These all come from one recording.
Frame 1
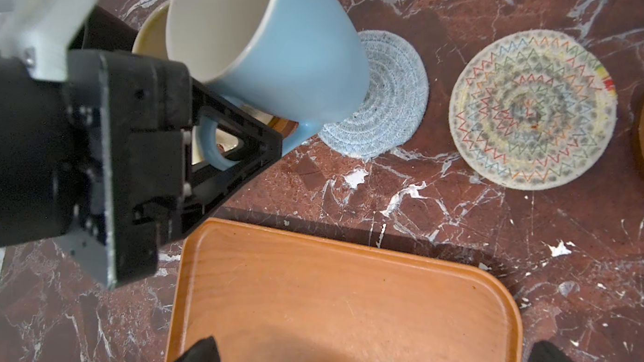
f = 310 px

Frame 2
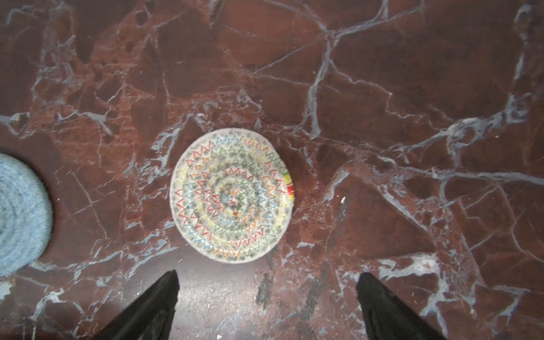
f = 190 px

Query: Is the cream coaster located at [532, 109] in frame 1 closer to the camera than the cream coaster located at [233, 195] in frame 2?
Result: nope
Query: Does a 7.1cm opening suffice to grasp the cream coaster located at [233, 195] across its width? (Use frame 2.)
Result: nope
